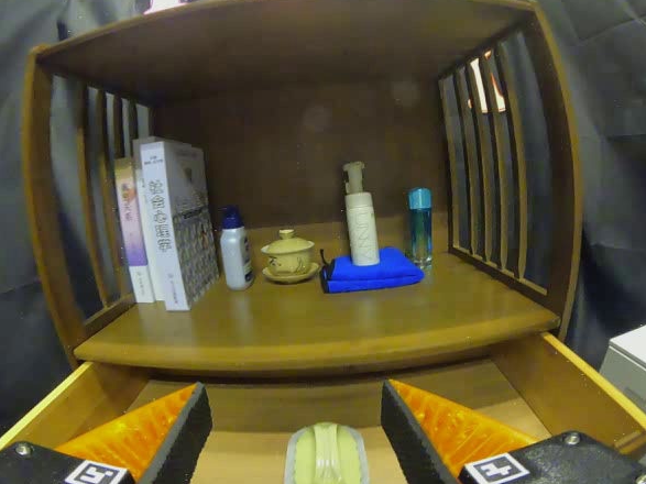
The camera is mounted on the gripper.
**Question:** Point to the folded blue cloth.
**Answer:** column 373, row 272

**Question:** From this vantage point, how far off is the countertop stand books at column 170, row 222?
**Answer:** 42.2 cm from the camera.

**Question:** Estimate depth: the wooden drawer at column 555, row 382.
**Answer:** Maybe 28.5 cm.

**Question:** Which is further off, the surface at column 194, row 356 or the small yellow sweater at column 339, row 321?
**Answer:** I can't tell, because I don't see any small yellow sweater.

